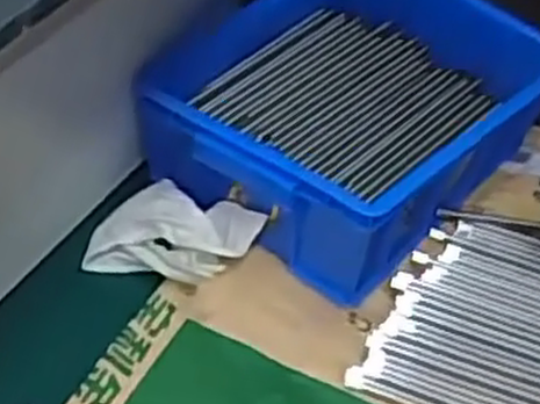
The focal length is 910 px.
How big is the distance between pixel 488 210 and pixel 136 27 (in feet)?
1.266

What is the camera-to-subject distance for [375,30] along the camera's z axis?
0.925m

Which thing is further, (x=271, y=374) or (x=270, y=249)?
(x=270, y=249)

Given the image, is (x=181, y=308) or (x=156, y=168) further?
(x=156, y=168)

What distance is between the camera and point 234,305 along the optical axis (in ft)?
2.574

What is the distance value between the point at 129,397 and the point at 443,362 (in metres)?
0.262

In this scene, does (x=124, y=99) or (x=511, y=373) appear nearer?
(x=511, y=373)

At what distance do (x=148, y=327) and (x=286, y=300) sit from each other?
0.413ft

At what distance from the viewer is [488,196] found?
0.918m

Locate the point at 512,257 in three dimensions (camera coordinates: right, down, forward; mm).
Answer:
(229, 52, 872)

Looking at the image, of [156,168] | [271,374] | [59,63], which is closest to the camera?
[271,374]

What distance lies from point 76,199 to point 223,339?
23.9 cm

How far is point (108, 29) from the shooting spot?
0.807 meters

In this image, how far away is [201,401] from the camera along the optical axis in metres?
0.706

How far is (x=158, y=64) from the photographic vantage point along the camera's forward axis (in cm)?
84.5

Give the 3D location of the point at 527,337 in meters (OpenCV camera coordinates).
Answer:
(0.222, 0.117, 0.798)

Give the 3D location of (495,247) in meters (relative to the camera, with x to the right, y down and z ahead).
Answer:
(0.214, 0.044, 0.878)

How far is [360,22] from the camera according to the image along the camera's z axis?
0.924 metres

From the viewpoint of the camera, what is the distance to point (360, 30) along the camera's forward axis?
0.924 meters

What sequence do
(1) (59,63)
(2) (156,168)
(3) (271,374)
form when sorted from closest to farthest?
(3) (271,374), (1) (59,63), (2) (156,168)

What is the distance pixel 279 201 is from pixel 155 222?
12.2 centimetres

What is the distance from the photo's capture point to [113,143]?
2.909 ft

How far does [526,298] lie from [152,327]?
33.8cm
